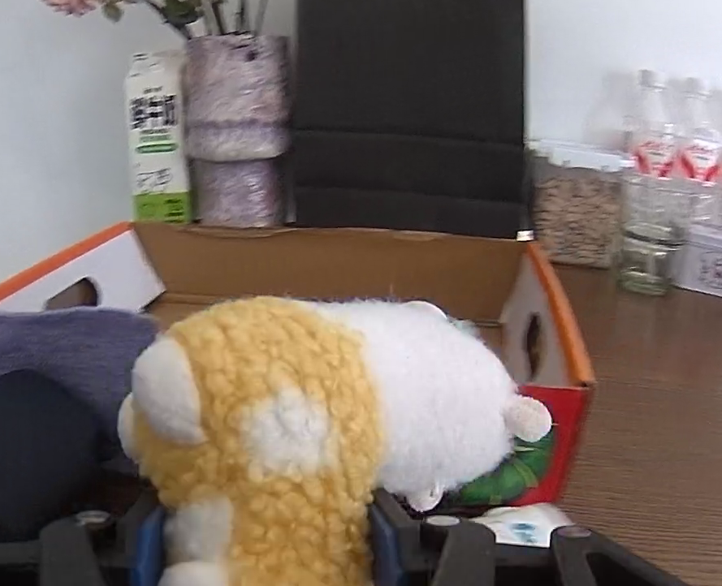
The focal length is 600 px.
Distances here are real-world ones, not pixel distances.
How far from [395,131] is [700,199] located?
36.4cm

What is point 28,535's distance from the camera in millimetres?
195

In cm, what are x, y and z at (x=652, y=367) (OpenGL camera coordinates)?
(21.9, -5.0, -41.1)

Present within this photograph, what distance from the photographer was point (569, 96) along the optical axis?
67.6 centimetres

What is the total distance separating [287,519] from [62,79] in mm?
895

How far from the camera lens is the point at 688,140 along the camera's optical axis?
0.619 metres

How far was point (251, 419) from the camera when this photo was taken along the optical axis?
0.110 m

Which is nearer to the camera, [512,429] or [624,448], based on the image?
[512,429]

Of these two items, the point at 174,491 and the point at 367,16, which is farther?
the point at 367,16

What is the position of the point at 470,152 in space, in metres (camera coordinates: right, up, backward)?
(0.116, 0.146, -0.614)

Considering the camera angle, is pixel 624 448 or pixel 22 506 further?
pixel 624 448

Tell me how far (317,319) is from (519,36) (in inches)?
20.88

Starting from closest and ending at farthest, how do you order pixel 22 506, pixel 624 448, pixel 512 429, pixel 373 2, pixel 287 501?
pixel 287 501 → pixel 512 429 → pixel 22 506 → pixel 624 448 → pixel 373 2

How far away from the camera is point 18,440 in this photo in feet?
0.695

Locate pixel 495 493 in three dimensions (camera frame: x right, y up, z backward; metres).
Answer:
(0.060, -0.085, -0.248)

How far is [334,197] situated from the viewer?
66.3cm

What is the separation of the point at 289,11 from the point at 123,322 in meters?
0.598

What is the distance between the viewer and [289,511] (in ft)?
0.349

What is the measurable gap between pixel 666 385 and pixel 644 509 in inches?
5.90

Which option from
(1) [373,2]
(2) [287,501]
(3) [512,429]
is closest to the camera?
(2) [287,501]

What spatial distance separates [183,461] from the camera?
110 mm

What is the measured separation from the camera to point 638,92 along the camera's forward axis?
64.2 cm
